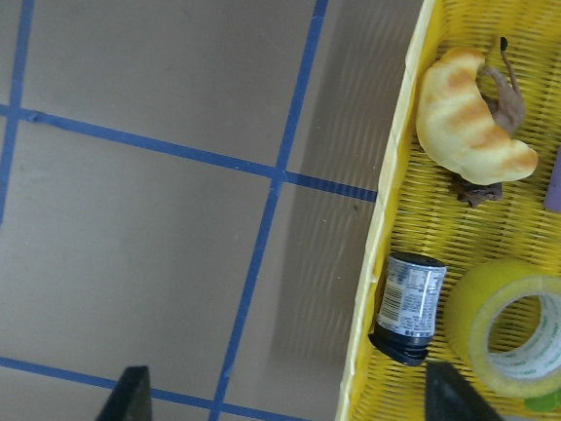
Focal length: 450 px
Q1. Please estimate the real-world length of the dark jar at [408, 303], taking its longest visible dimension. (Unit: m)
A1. 0.090

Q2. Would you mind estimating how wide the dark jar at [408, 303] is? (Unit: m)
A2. 0.045

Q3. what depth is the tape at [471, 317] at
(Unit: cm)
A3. 37.8

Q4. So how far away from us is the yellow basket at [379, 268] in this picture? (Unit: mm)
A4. 371

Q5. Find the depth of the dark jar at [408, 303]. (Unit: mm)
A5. 371

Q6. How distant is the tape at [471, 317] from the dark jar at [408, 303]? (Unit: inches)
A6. 2.3

